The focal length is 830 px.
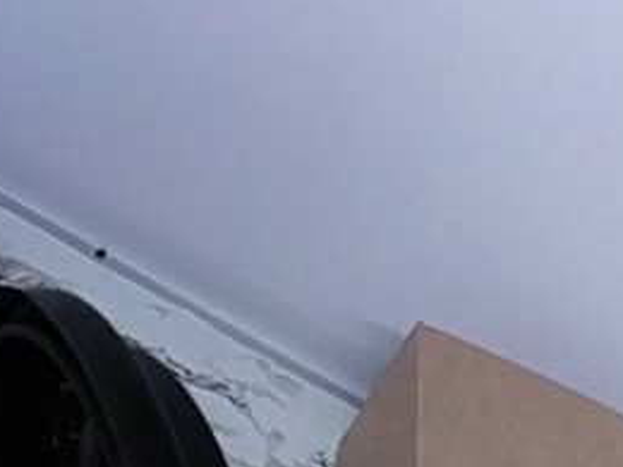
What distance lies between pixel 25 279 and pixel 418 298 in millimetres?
299

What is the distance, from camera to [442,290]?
2.041ft

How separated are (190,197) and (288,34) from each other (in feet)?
0.511

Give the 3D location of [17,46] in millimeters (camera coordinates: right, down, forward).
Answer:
(-243, -158, 650)

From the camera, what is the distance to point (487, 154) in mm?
578

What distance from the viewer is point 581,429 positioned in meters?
0.507

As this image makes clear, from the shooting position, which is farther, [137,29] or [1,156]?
[1,156]

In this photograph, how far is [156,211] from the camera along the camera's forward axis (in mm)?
666

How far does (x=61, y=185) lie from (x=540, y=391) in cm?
42.4

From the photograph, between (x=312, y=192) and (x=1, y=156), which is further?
(x=1, y=156)

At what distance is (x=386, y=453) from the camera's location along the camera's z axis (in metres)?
0.461

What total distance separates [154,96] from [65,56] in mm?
85

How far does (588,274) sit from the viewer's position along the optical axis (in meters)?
0.586

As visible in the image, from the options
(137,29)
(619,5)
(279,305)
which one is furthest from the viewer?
(279,305)

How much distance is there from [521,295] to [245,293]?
220 millimetres

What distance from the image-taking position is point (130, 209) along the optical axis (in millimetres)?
674

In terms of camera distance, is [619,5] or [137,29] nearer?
[619,5]

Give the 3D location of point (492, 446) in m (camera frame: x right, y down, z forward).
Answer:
(0.104, 0.119, 0.452)

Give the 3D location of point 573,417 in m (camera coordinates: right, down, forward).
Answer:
(0.173, 0.118, 0.514)

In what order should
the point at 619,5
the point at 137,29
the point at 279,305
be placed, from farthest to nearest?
1. the point at 279,305
2. the point at 137,29
3. the point at 619,5

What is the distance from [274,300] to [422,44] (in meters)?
0.236

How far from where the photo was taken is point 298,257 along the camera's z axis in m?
0.645

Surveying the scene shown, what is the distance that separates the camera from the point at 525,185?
57.8 centimetres
